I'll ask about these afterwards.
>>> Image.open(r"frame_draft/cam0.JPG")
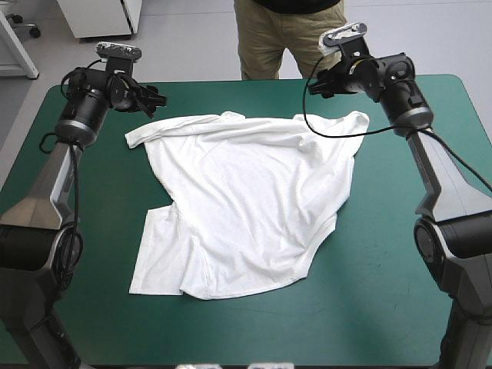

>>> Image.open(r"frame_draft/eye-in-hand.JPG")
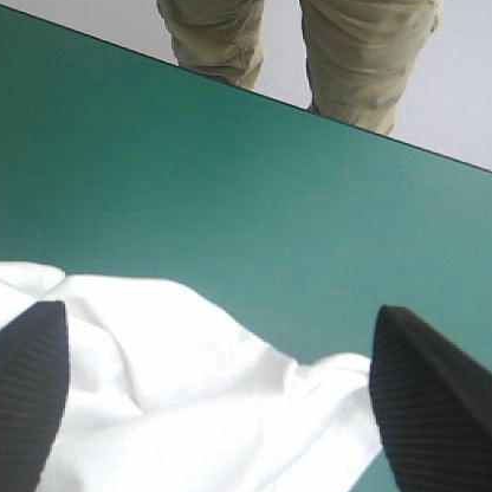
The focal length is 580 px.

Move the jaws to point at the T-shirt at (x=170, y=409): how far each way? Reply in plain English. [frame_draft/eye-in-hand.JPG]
It needs 2.3 cm to the left and 13.0 cm down.
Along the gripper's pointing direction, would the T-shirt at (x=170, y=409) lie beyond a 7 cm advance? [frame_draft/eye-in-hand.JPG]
yes
